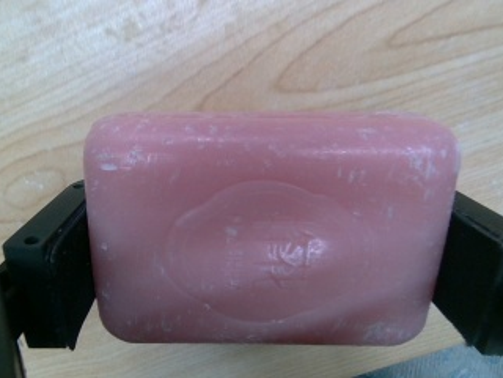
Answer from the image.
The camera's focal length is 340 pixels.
- If you measured the pink soap bar with a tape, what would you get along its longest side? No need to be exact.
- Roughly 3 inches.
